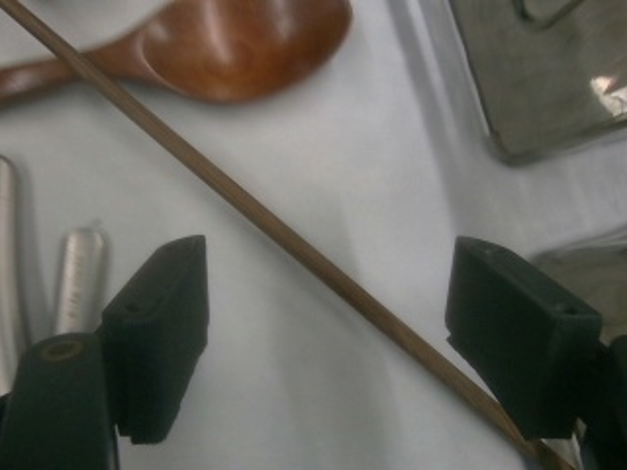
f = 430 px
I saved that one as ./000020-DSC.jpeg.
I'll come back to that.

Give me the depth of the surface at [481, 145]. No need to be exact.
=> 16 cm
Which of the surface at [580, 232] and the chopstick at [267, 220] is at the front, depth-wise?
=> The chopstick at [267, 220]
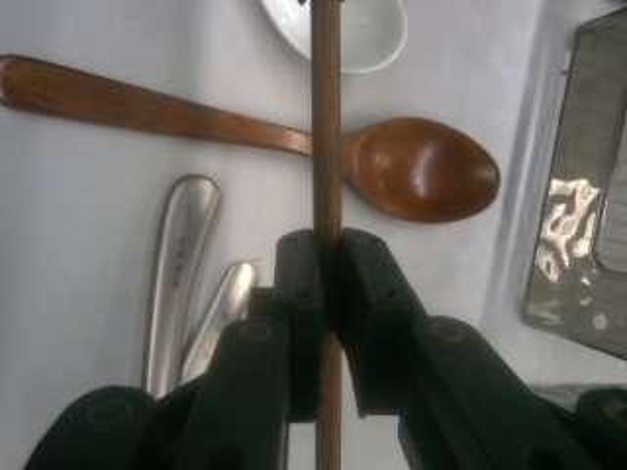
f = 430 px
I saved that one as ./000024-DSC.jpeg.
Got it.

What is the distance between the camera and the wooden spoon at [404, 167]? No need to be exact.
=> 16 cm
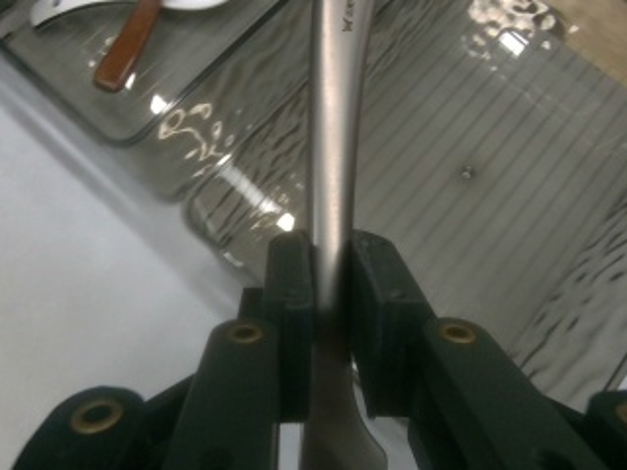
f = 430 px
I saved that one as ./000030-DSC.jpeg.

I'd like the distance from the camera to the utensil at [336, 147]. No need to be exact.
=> 9 cm
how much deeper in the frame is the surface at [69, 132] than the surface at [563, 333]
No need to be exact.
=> 4 cm
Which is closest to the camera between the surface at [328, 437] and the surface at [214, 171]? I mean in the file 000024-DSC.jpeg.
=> The surface at [328, 437]
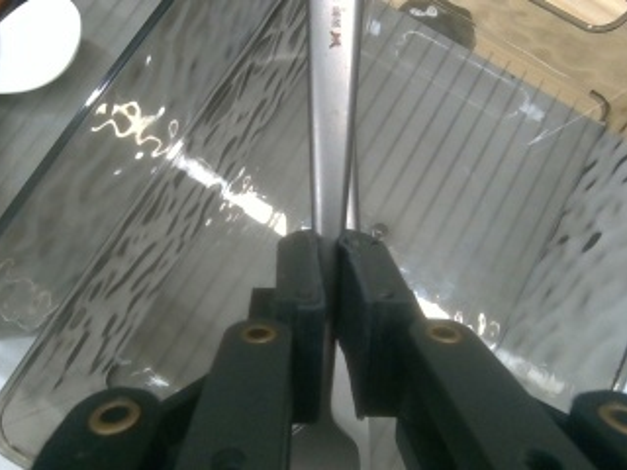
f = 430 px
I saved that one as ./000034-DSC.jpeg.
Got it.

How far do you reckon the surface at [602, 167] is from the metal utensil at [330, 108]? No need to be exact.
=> 19 cm
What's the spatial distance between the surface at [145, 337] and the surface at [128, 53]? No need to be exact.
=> 12 cm
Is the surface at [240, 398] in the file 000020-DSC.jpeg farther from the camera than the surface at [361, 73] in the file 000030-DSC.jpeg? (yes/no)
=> Yes
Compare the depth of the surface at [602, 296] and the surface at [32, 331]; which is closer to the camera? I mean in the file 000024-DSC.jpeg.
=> The surface at [32, 331]
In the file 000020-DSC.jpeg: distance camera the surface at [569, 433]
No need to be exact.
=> 7 cm
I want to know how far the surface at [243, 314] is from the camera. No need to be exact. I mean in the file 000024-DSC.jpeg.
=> 16 cm
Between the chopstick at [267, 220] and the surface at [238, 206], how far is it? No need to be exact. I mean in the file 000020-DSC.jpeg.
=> 1 cm
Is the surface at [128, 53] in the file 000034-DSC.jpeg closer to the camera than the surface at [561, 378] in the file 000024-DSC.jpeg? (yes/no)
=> Yes
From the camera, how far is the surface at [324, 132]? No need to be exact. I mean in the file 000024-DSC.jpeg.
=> 8 cm
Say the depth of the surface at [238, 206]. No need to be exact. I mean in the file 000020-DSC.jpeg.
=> 14 cm
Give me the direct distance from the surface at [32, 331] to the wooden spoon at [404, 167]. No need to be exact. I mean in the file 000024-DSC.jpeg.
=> 14 cm
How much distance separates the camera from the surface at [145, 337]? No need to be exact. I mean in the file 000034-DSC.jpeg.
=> 19 cm
